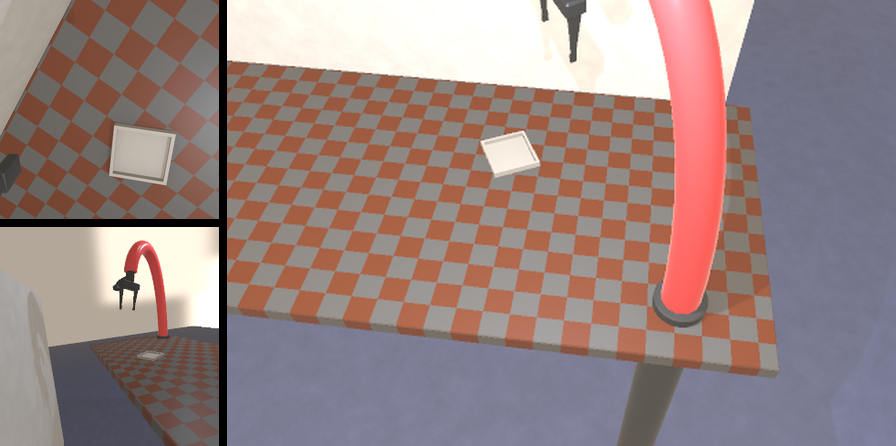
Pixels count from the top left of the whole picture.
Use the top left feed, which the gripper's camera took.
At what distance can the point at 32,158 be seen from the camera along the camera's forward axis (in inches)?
16.22

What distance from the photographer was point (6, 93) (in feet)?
3.368

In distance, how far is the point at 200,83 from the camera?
323mm

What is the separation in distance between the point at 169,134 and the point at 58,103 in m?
0.190

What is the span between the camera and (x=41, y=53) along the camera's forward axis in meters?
1.093

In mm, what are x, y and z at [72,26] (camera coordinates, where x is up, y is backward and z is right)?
(125, -334, -55)

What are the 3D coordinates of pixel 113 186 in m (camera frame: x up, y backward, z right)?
(-0.141, -0.398, 0.007)

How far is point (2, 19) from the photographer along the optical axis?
2.253 feet

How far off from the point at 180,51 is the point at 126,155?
188mm

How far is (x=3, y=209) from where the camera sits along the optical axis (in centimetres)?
45.9

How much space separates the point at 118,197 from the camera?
1.323ft

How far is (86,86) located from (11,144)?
0.601 feet

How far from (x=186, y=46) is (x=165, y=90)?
0.071 m

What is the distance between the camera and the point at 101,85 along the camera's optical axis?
351 mm

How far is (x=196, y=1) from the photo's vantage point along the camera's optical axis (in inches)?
11.60

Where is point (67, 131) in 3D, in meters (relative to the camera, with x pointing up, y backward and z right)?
(-0.038, -0.384, -0.073)

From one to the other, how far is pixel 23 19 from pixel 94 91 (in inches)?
23.09
